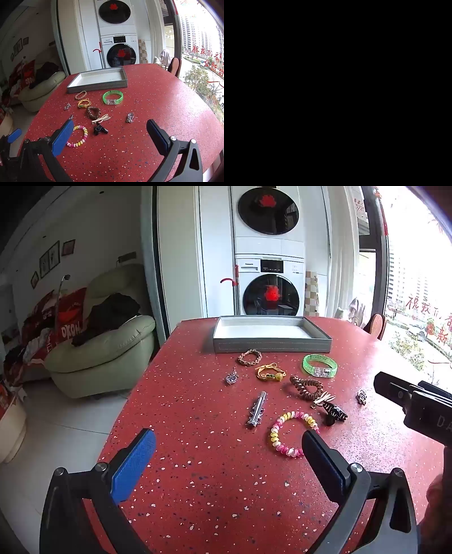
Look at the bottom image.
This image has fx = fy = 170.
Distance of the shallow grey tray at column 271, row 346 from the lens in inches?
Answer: about 15.1 inches
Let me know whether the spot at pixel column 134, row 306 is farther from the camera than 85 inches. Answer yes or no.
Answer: no
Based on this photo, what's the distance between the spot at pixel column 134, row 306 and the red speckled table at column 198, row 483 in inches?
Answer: about 56.7 inches
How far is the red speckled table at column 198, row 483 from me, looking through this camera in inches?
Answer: about 6.3 inches
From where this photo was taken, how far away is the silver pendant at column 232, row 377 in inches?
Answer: about 12.1 inches
